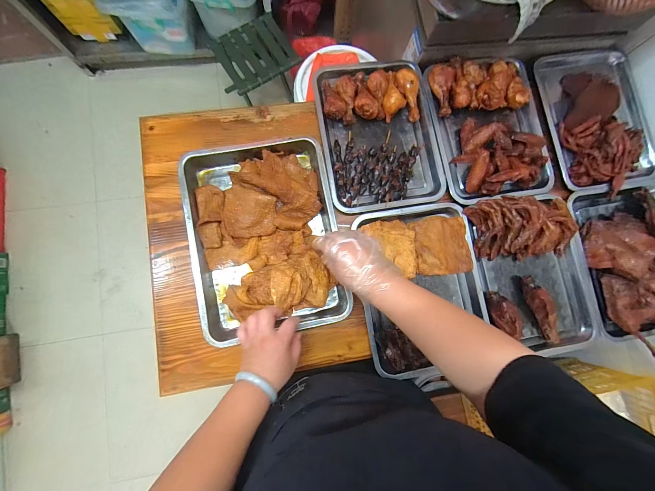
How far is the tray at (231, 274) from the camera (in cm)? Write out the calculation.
Opposite edges: (262, 142), (302, 329)
Real size ≈ 39.7 cm
Size in the image = √((302 - 262)² + (329 - 142)²) = 191 px
Focal length ≈ 280 px
Depth = focal length × real size / size in the image = 280 × 39.7 / 191 = 58.2 cm
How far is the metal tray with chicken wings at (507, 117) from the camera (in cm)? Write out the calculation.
Opposite edges: (470, 60), (505, 194)
Real size ≈ 32.5 cm
Size in the image = √((505 - 470)² + (194 - 60)²) = 138 px
Depth = focal length × real size / size in the image = 280 × 32.5 / 138 = 65.9 cm
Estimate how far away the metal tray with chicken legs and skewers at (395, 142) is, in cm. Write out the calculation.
Opposite edges: (366, 62), (392, 209)
Real size ≈ 33.7 cm
Size in the image = √((392 - 366)² + (209 - 62)²) = 149 px
Depth = focal length × real size / size in the image = 280 × 33.7 / 149 = 63.3 cm
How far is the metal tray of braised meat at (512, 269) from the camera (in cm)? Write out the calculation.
Opposite edges: (468, 218), (583, 346)
Real size ≈ 37.9 cm
Size in the image = √((583 - 468)² + (346 - 218)²) = 172 px
Depth = focal length × real size / size in the image = 280 × 37.9 / 172 = 61.7 cm
